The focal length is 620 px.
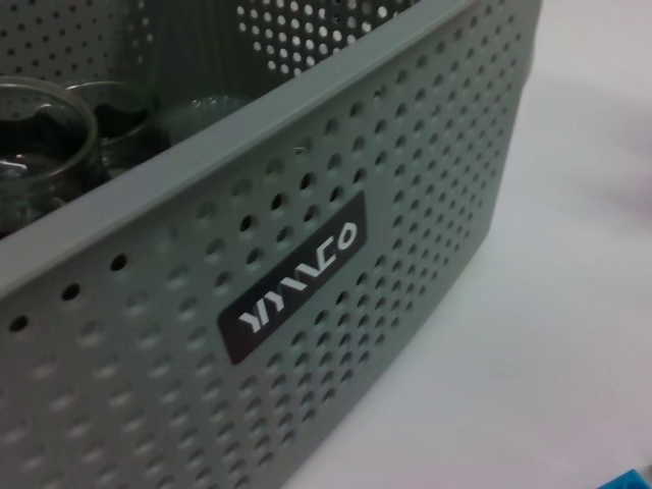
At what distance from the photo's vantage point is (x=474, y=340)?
0.923 ft

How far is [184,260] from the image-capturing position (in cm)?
13.1

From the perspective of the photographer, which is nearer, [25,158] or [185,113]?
[25,158]

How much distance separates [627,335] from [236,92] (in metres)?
0.280

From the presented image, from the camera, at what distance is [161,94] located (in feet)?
1.340

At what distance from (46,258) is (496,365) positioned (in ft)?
0.712

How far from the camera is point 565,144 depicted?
0.391 meters

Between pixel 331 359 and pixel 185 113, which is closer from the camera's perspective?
pixel 331 359

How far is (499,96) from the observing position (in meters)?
0.238

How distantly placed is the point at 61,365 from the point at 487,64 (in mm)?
166

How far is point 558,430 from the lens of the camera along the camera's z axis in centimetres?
24.8

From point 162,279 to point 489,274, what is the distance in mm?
217

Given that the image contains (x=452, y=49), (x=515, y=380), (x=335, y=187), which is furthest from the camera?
(x=515, y=380)

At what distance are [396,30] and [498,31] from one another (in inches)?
3.00

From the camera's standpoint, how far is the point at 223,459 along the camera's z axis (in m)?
0.179

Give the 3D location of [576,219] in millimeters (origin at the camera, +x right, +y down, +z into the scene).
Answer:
(139, -16, 339)

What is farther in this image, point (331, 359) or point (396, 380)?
point (396, 380)

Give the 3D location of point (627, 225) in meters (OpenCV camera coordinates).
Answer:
(0.163, -0.012, 0.333)

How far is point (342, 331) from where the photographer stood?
0.668 ft

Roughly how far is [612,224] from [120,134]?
0.283 metres

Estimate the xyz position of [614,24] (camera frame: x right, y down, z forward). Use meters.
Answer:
(0.241, -0.183, 0.511)

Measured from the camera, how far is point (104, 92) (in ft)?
1.214

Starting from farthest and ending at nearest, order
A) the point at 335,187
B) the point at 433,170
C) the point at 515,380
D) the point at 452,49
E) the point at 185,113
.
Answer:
the point at 185,113
the point at 515,380
the point at 433,170
the point at 452,49
the point at 335,187
